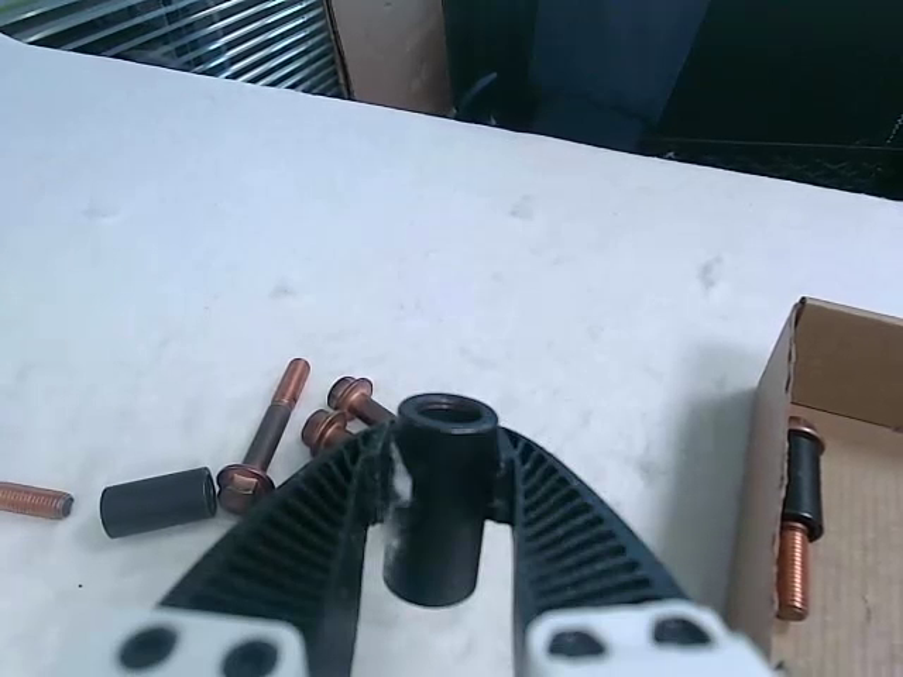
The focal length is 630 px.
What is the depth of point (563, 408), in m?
0.264
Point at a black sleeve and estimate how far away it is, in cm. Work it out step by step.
Location: (445, 495)
Edges: (436, 606), (452, 395)
Size in the image = sqrt((452 - 436)**2 + (606 - 395)**2) = 212 px
Real size ~ 4.4 cm
Depth = focal length * real size / size in the image = 630 * 4.4 / 212 = 13.1 cm
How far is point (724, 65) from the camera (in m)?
0.618
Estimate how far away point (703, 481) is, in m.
0.238
